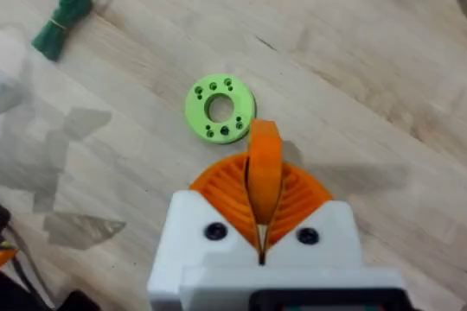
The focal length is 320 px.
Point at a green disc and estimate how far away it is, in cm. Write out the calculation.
Pixel: (219, 85)
Edges: (185, 108), (254, 108)
Size in the image = 254 - 185 = 69 px
True size ≈ 8.7 cm
Depth = focal length × true size / size in the image = 320 × 8.7 / 69 = 40.3 cm
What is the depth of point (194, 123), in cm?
39.8
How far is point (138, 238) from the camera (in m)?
0.416
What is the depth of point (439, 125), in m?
0.399
